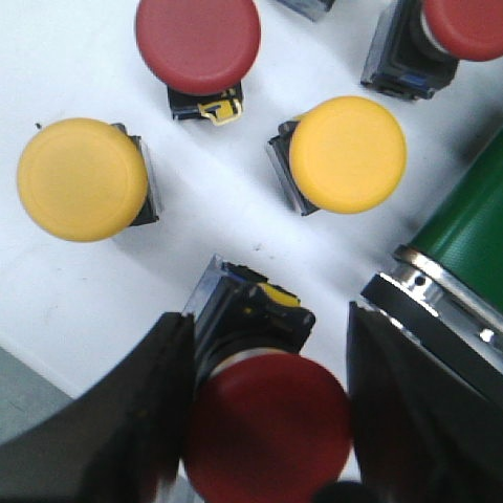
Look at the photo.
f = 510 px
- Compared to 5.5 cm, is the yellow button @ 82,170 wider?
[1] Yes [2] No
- [2] No
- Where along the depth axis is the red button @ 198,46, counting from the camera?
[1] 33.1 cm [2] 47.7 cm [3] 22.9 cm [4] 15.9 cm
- [4] 15.9 cm
